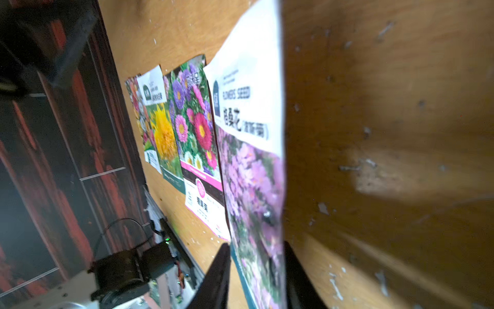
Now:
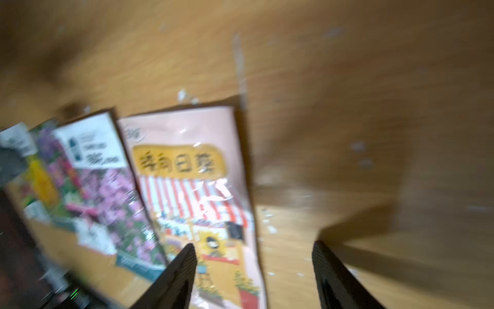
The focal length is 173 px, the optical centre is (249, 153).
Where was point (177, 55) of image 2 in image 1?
out of view
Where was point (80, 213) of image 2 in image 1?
[196, 177]
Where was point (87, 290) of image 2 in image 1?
[177, 242]
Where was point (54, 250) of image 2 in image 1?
[157, 195]
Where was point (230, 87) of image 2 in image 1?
out of view
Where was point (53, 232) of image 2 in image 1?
[160, 181]
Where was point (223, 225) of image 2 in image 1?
out of view
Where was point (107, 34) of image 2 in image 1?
out of view
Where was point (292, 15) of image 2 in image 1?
out of view
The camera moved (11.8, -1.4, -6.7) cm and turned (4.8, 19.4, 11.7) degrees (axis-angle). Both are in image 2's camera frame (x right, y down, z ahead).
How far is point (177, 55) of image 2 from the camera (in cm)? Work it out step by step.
Same point in image 1: out of view, so can't triangulate
Depth ≈ 9.7 cm
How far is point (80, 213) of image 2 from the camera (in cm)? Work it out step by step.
Same point in image 1: (196, 177)
Lens distortion: small
With the camera's turn undone = (196, 177) rotated by (-4.8, -19.4, -11.7) degrees = (129, 217)
Disparity in x = 129 - 80 = 49 px
Pixels from centre = 129 - 249 = -120 px
Depth = (focal length · move right - pixels from centre · move ahead) / disparity = (173 · 11.8 - (-120) · (-6.7)) / 49 = (2041.4 - 804) / 49 = 1237.4 / 49 = 25.3 cm
